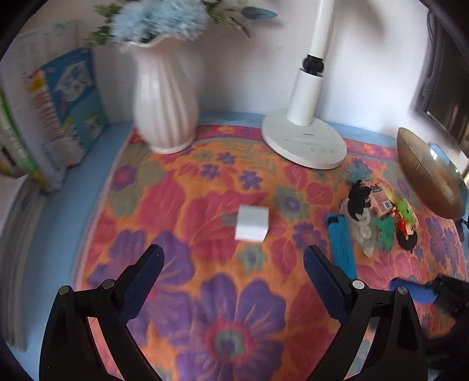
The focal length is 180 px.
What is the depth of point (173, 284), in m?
0.139
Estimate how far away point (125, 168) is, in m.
0.223
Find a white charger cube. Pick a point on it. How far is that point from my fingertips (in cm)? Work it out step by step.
Where the fingertips would meet: at (232, 242), depth ~ 13.1 cm
White charger cube: at (253, 219), depth ~ 16.0 cm
Forward = object depth - fingertip depth = 16.0 - 13.1 = 2.9 cm
Right of the fingertips ~ 1.9 cm
Down from the fingertips ~ -1.4 cm
Distance = sqrt(forward**2 + right**2 + down**2) = sqrt(2.9**2 + 1.9**2 + (-1.4)**2) = 3.7 cm
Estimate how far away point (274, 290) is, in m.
0.144
